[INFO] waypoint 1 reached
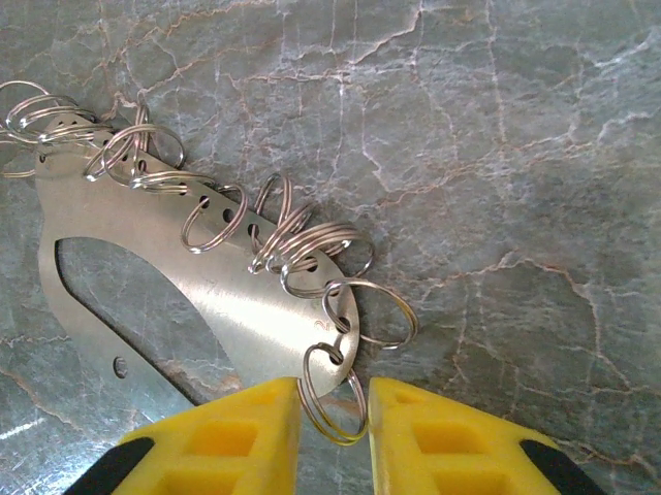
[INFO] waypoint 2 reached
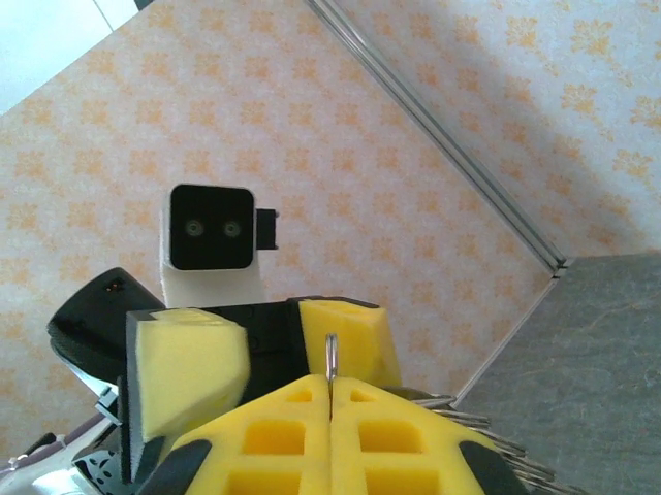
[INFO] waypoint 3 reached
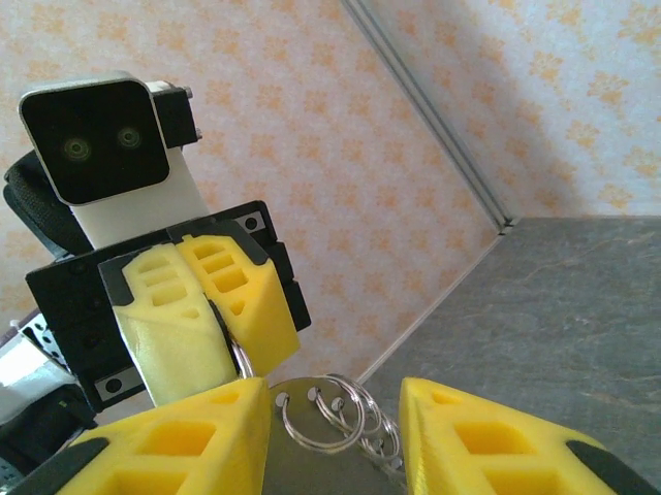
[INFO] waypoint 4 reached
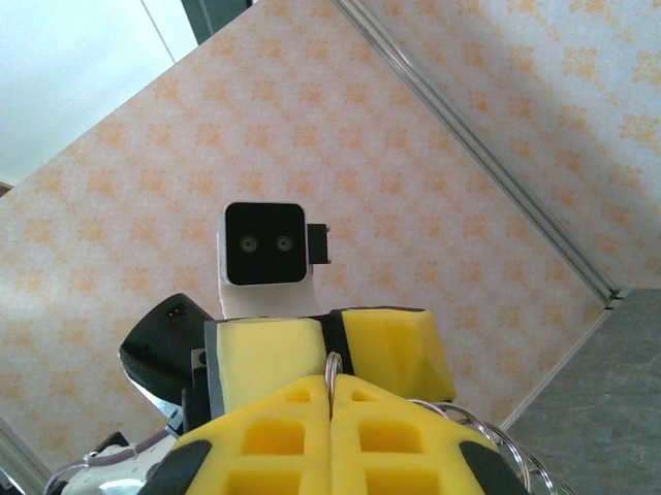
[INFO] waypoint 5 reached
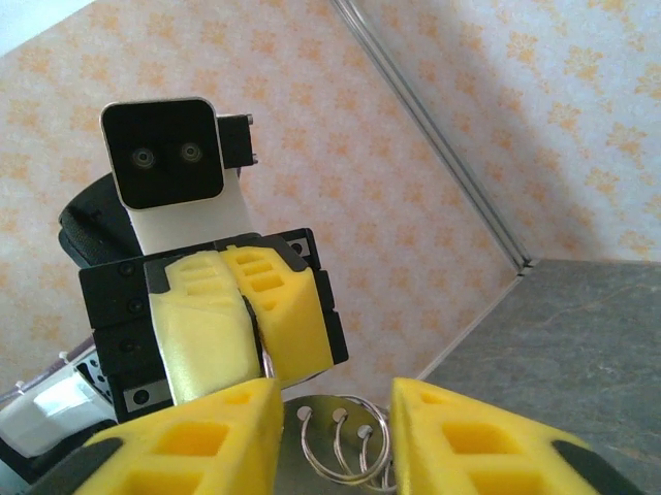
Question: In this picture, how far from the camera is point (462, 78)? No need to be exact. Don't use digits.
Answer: twenty-nine inches

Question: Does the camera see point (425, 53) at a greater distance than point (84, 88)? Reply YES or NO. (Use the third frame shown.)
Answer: YES

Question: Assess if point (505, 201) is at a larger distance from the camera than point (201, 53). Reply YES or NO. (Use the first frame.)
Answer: NO

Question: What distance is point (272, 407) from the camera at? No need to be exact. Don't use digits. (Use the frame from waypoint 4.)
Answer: three inches

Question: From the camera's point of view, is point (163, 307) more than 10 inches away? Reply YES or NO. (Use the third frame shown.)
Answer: NO

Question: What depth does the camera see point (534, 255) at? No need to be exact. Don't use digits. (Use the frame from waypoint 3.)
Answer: twenty-nine inches

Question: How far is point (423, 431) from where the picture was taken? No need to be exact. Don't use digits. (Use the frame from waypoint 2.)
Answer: three inches

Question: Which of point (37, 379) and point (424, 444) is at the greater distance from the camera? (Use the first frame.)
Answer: point (37, 379)

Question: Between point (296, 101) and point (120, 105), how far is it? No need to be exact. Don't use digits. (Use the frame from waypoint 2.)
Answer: thirteen inches

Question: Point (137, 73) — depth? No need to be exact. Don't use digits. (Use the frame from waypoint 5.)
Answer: twenty-nine inches

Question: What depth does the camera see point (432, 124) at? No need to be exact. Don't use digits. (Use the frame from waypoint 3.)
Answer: thirty-four inches

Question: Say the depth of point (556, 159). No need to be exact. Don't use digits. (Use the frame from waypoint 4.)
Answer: twenty-eight inches

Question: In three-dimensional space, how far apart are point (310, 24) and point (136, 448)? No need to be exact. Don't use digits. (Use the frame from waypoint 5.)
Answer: thirty-five inches

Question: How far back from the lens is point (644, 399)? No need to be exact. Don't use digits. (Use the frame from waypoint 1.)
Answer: three inches

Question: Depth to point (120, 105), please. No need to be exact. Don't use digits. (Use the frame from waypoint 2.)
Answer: twenty-nine inches

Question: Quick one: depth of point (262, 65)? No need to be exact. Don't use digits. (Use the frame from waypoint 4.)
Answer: thirty-two inches

